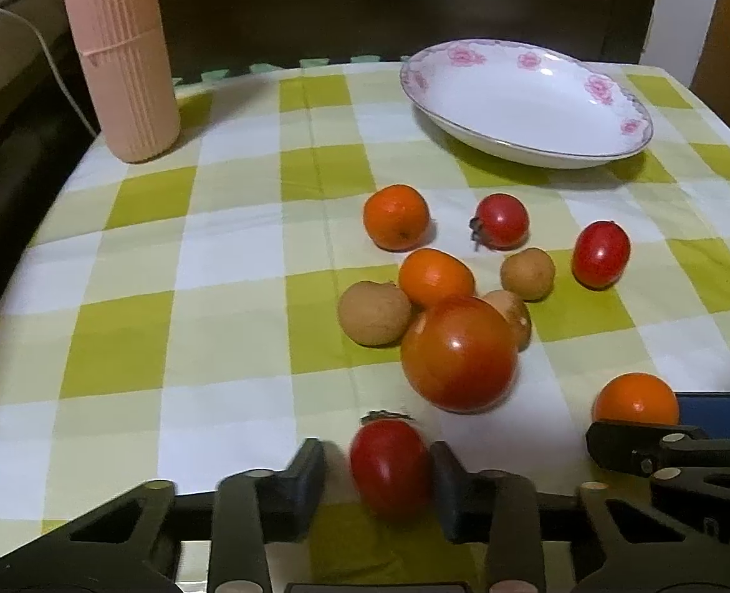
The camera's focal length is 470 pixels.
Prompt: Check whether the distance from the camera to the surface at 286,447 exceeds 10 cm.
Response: Yep.

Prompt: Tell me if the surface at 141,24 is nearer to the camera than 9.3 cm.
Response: Nope.

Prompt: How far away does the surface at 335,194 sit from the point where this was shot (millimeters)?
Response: About 266 mm.

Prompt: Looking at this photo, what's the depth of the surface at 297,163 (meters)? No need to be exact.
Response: Its depth is about 0.29 m.

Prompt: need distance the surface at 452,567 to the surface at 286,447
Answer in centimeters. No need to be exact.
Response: About 8 cm, straight-line.

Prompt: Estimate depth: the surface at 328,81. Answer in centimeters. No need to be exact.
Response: I'd estimate 36 cm.

